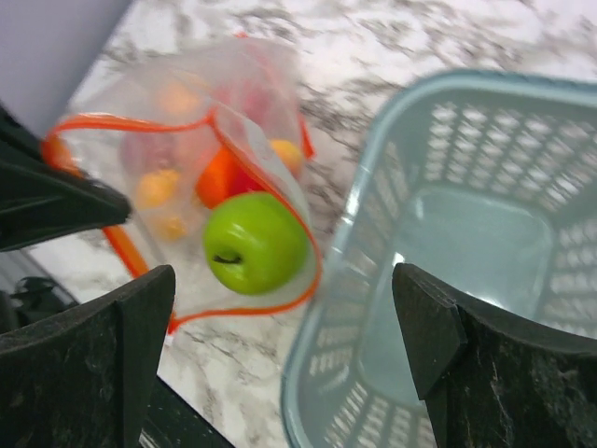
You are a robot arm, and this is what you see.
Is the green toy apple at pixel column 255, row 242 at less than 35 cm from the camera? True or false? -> true
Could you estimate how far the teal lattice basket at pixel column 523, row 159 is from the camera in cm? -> about 30.6 cm
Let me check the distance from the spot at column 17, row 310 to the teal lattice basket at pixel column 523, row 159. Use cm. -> about 62.2 cm
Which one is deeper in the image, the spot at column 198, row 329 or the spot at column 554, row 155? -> the spot at column 198, row 329
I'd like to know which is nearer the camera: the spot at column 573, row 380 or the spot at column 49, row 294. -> the spot at column 573, row 380
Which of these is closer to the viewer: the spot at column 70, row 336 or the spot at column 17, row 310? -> the spot at column 70, row 336
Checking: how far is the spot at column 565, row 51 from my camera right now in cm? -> about 40.6 cm
